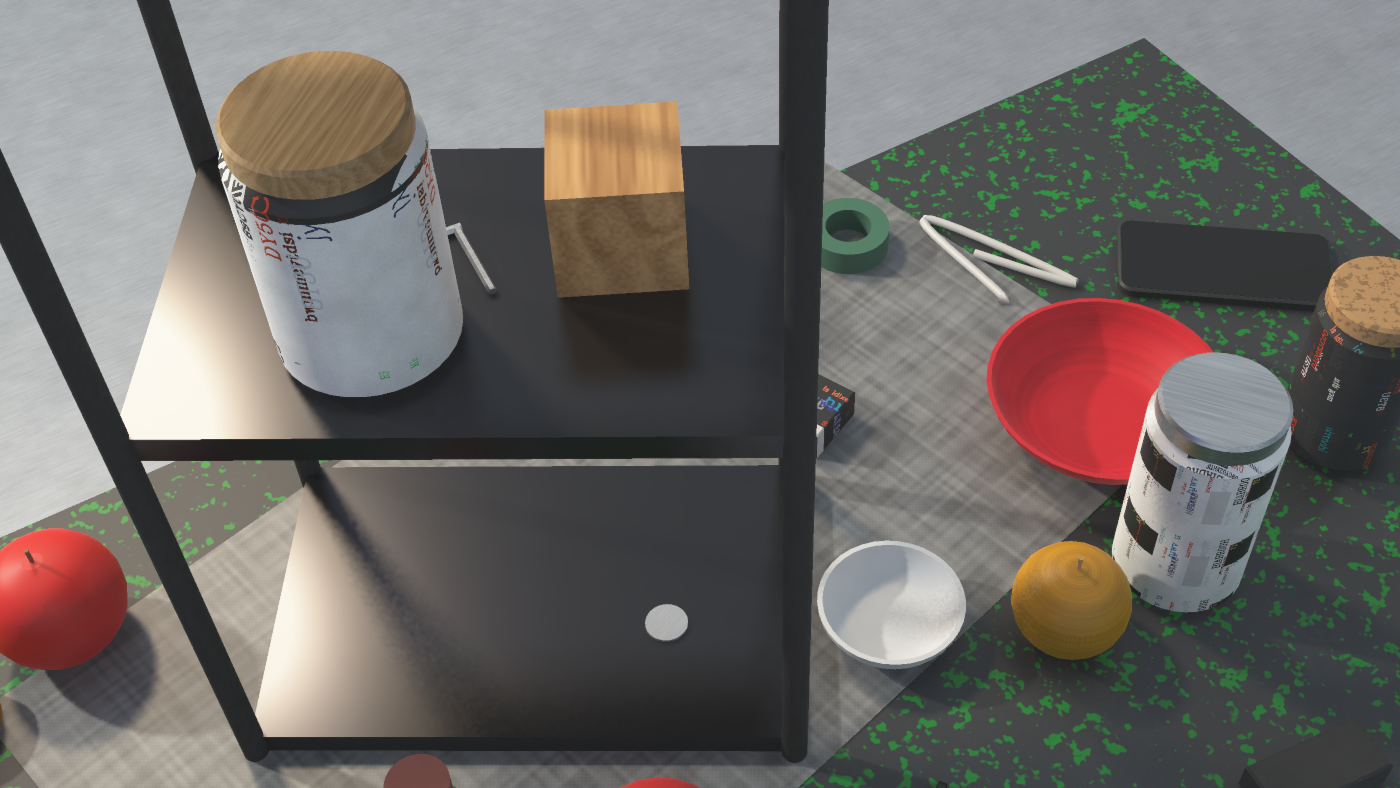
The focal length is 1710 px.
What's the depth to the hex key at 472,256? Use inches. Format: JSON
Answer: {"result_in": 31.7}
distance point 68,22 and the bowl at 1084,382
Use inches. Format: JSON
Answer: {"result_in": 86.2}
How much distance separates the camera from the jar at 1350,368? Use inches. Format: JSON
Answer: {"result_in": 38.7}
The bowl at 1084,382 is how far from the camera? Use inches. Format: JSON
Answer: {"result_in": 43.3}
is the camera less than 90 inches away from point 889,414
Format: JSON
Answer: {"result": true}
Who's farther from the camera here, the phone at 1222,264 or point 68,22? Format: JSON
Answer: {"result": "point 68,22"}
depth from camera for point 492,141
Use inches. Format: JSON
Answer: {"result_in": 100.4}
